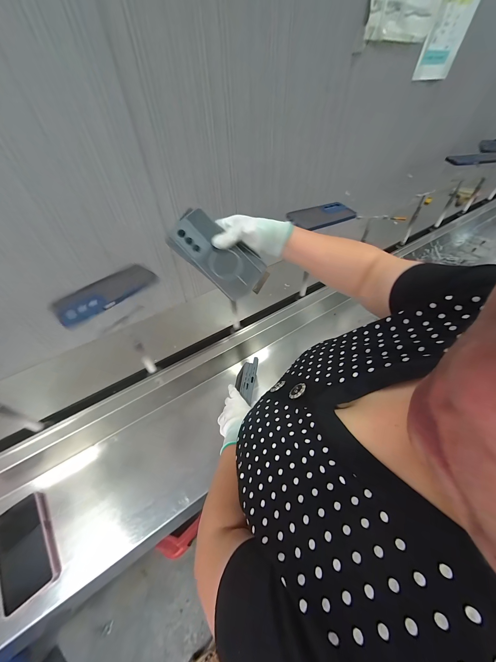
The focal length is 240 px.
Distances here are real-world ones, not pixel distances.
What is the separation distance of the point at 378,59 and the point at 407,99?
0.850 ft

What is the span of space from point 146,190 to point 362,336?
21.87 inches

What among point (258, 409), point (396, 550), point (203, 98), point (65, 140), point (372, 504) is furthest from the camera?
point (203, 98)

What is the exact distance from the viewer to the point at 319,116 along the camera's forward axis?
0.784m

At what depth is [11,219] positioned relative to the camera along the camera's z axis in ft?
1.480

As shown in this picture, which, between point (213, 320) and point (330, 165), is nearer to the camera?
point (213, 320)

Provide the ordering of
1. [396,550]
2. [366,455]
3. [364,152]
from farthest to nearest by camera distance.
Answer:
[364,152]
[366,455]
[396,550]

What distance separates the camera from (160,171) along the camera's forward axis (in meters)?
0.539

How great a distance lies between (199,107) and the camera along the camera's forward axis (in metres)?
0.521

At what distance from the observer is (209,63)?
1.576ft

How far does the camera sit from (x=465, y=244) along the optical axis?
1.086 metres

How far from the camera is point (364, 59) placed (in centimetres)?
63.9

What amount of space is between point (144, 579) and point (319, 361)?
126.1 centimetres

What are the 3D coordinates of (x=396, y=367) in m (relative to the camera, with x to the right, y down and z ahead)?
(0.142, 0.035, 0.226)

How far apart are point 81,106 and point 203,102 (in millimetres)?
247

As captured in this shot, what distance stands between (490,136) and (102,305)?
2065mm

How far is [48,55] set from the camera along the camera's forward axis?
36.1 centimetres

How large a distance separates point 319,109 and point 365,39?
180mm

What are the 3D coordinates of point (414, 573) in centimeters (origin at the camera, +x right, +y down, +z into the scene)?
(8.9, 13.0, 12.7)

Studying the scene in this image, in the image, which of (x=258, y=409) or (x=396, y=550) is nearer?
(x=396, y=550)

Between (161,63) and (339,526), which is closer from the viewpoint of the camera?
(339,526)

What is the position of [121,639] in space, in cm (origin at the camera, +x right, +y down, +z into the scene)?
(-46.2, 112.6, 86.3)

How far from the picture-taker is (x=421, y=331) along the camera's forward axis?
0.246 metres
